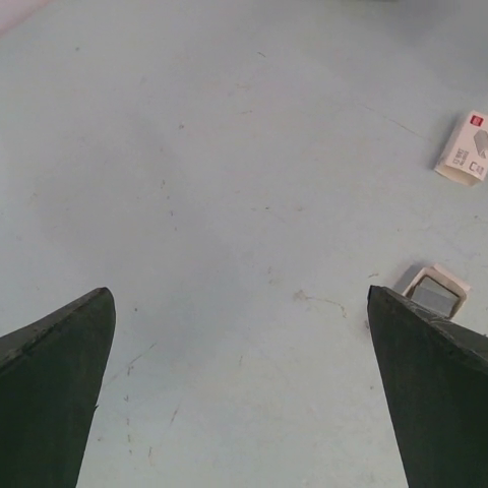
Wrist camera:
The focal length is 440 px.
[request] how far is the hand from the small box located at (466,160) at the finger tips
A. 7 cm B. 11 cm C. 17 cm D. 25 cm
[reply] D.
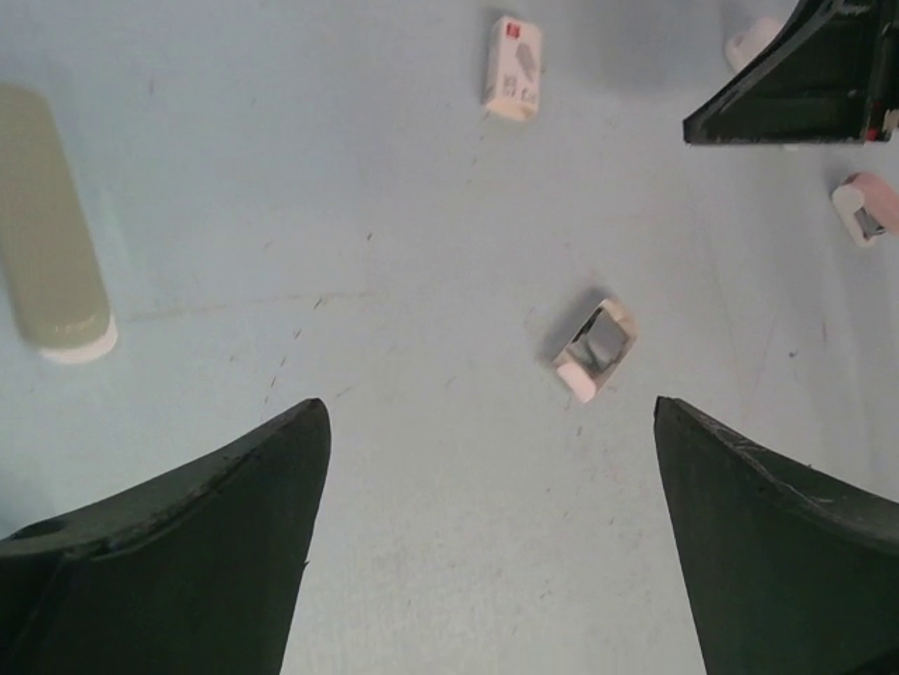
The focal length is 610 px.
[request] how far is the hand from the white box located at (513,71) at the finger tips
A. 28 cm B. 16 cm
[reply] A.
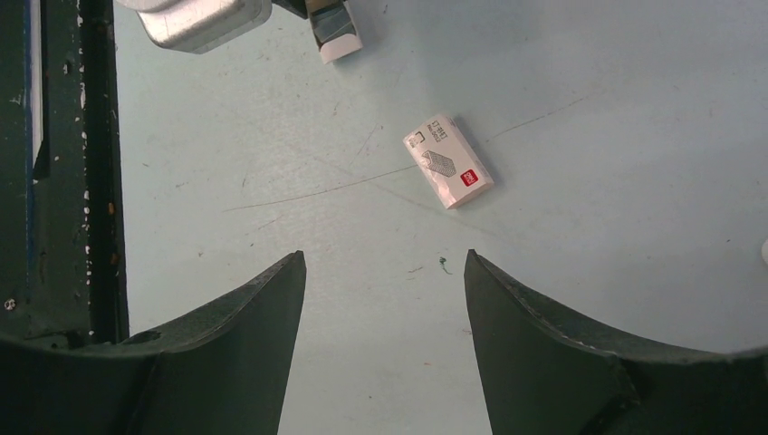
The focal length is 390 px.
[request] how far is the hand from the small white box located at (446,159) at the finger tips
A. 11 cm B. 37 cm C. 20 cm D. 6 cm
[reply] A.
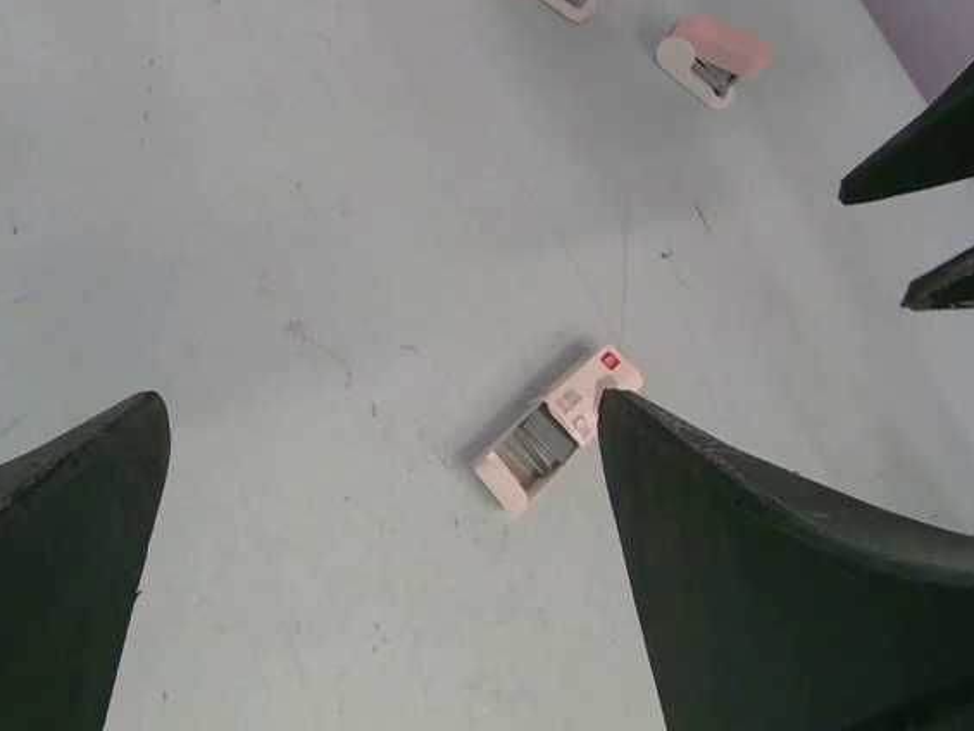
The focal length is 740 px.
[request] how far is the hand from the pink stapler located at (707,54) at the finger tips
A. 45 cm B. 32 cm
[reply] A.
